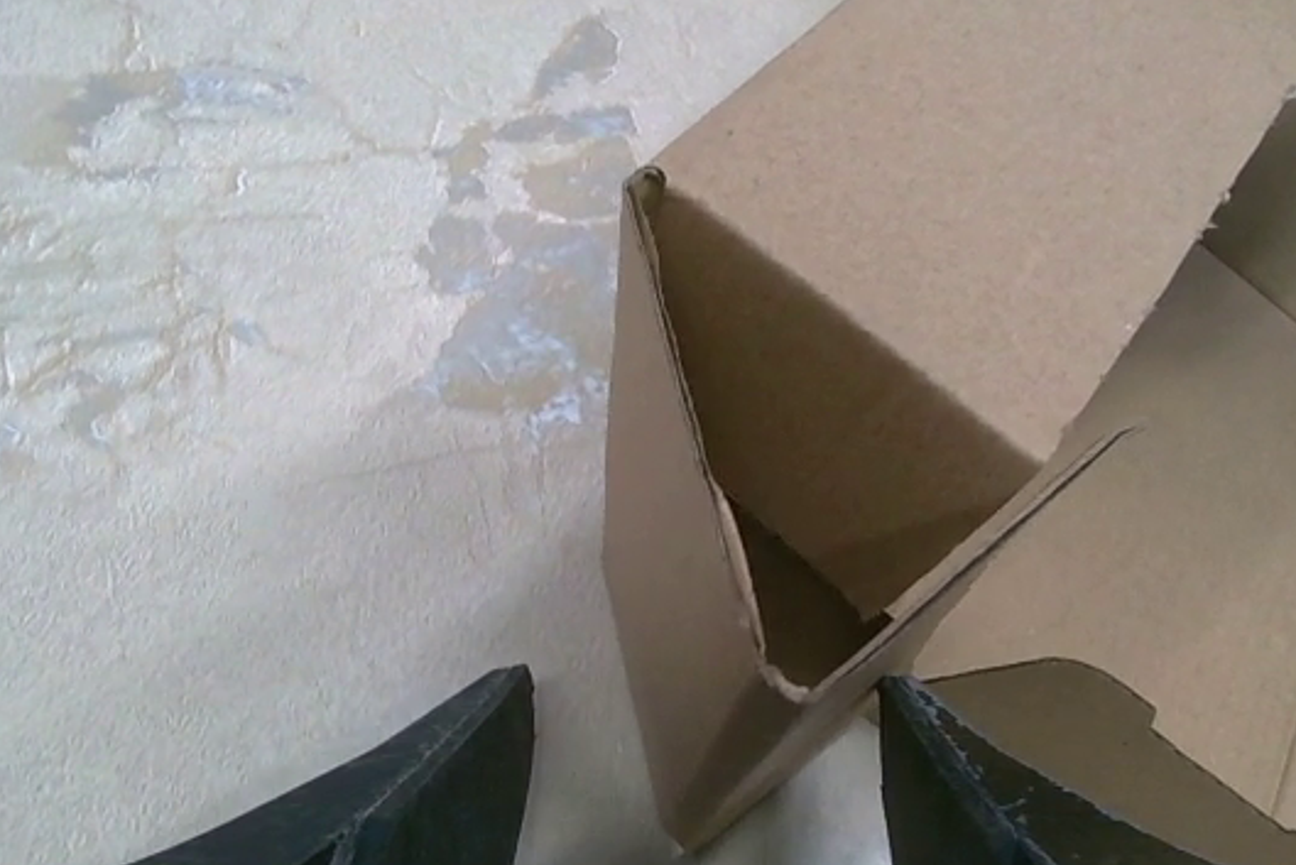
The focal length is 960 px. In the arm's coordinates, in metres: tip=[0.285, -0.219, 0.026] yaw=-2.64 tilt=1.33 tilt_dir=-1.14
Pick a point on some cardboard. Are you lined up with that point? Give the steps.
Cardboard: pixel (897, 258)
Going straight down, the gripper lands at: (678, 727)
Gap right in the image: about 0.000 m
Gap up in the image: about 0.021 m
Image right, in the arm's axes = (cos(yaw), sin(yaw)) = (cos(-2.64), sin(-2.64)) = (-0.877, -0.481)
Image up, in the arm's axes = (-sin(yaw), cos(yaw)) = (0.481, -0.877)
Move = gap right * image right + gap up * image up = 0.000 * (-0.877, -0.481) + 0.021 * (0.481, -0.877) = (0.010, -0.018) m
Target = tip + move = (0.285, -0.219) + (0.010, -0.018) = (0.295, -0.237) m
Distance to move = sqrt(0.010^2 + (-0.018)^2) = 0.021 m
Lined up (within 0.02 m)? 0.021 >= 0.02, so no
